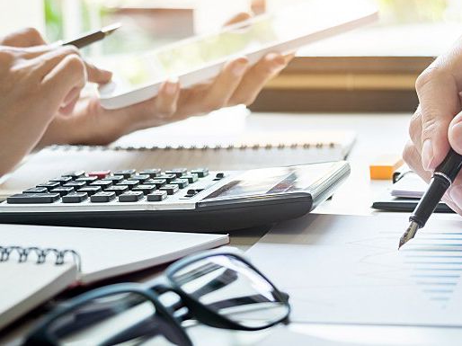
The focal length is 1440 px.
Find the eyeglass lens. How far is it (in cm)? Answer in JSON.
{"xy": [232, 290], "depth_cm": 60.6}
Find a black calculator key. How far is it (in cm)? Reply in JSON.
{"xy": [33, 199], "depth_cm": 70.7}
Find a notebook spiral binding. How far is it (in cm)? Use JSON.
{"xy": [196, 147], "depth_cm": 90.9}
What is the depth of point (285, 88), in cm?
119.1
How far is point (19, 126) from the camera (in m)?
0.836
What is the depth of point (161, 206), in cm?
69.1
